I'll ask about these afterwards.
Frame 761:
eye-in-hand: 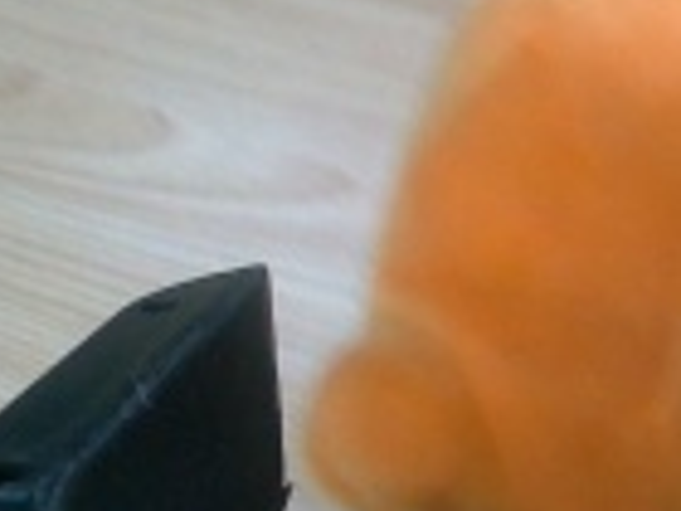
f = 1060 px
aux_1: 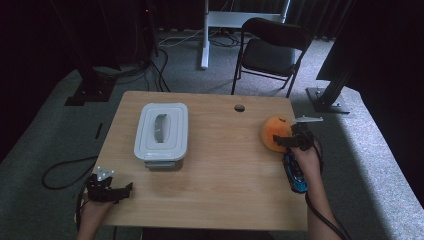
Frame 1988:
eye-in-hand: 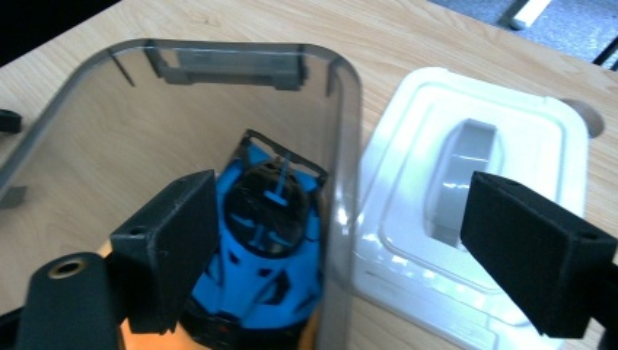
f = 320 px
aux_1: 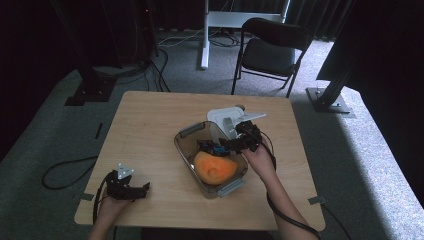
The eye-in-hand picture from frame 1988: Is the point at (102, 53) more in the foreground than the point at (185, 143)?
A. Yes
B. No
A. Yes
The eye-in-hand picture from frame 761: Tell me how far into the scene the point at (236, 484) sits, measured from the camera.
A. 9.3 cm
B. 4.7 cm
A. 9.3 cm
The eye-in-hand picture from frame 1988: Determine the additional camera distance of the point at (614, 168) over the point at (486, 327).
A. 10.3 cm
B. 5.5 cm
B. 5.5 cm
